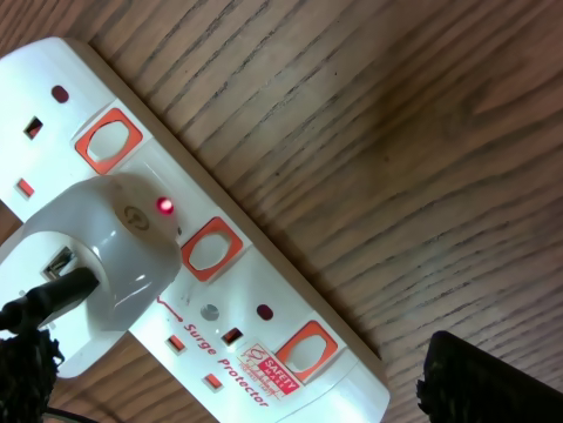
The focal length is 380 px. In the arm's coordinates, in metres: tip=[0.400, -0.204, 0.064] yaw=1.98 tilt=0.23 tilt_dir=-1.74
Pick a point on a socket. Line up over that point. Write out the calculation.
Socket: pixel (222, 201)
Going straight down, the gripper lands at: (270, 261)
Error right in the picture ≈ -0.020 m
Error up in the picture ≈ 0.021 m
Picture right, in the arm's axes = (cos(yaw), sin(yaw)) = (cos(1.98), sin(1.98)) = (-0.398, 0.917)
Picture up, in the arm's axes = (-sin(yaw), cos(yaw)) = (-0.917, -0.398)
Move = error right * picture right + error up * picture up = -0.020 * (-0.398, 0.917) + 0.021 * (-0.917, -0.398) = (-0.011, -0.027) m
New position = tip + move = (0.400, -0.204) + (-0.011, -0.027) = (0.389, -0.231) m
Distance to move = sqrt((-0.011)^2 + (-0.027)^2) = 0.029 m
Already lined up (within 0.02 m)? 0.029 >= 0.02, so no
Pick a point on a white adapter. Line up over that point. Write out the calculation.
White adapter: pixel (112, 254)
Going straight down, the gripper lands at: (270, 261)
Error right in the picture ≈ -0.042 m
Error up in the picture ≈ 0.016 m
Picture right, in the arm's axes = (cos(yaw), sin(yaw)) = (cos(1.98), sin(1.98)) = (-0.398, 0.917)
Picture up, in the arm's axes = (-sin(yaw), cos(yaw)) = (-0.917, -0.398)
Move = error right * picture right + error up * picture up = -0.042 * (-0.398, 0.917) + 0.016 * (-0.917, -0.398) = (0.002, -0.045) m
New position = tip + move = (0.400, -0.204) + (0.002, -0.045) = (0.402, -0.249) m
Distance to move = sqrt(0.002^2 + (-0.045)^2) = 0.045 m
Already lined up (within 0.02 m)? 0.045 >= 0.02, so no
